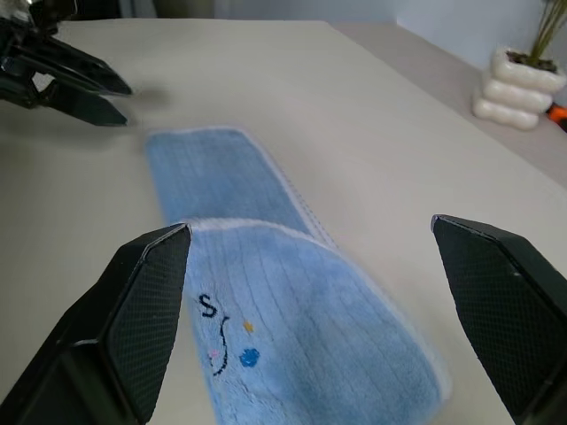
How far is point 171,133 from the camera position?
14.01 inches

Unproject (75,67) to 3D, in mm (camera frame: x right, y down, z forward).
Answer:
(-150, -106, 254)

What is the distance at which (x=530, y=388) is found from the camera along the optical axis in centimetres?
6.3

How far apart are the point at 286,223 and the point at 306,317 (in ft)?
0.28

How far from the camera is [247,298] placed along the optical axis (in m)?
0.21

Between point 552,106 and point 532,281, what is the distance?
2.020 feet

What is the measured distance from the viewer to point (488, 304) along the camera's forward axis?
75 millimetres

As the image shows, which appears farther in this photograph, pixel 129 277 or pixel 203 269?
pixel 203 269

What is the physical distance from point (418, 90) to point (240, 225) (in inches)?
16.20

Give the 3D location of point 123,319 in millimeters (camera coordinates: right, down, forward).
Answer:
(-28, 19, 61)

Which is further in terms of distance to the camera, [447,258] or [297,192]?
[297,192]

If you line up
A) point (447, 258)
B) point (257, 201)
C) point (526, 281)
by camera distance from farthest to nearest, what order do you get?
point (257, 201) > point (447, 258) > point (526, 281)

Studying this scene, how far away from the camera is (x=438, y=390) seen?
0.19 m

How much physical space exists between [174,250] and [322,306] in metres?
0.15

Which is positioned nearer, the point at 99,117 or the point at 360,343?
the point at 360,343

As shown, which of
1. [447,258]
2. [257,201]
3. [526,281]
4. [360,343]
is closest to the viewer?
[526,281]

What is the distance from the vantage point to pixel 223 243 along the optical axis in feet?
0.81

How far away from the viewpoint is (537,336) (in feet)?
0.20

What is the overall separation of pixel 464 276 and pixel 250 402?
0.452ft

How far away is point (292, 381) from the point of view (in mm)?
184

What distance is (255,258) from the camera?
0.24 m

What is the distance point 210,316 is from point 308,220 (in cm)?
12.0

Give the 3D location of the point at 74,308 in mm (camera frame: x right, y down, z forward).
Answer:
(-36, 17, 61)
